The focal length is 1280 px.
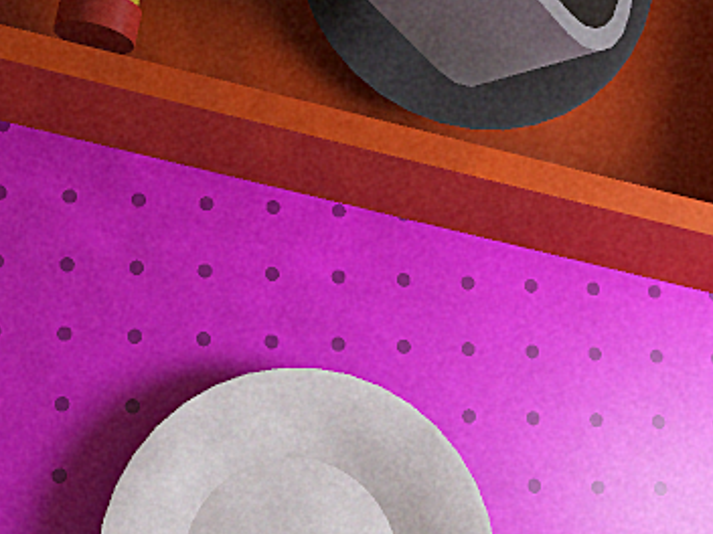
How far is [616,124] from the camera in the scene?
546 mm

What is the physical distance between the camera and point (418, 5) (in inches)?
16.75

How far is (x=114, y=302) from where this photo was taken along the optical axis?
481 mm

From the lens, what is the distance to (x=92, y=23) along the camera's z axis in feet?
1.453

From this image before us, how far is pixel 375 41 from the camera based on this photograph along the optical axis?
511 mm

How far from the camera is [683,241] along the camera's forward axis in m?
0.481

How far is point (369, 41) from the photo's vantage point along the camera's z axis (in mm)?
509

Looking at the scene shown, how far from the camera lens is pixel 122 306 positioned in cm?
48.1
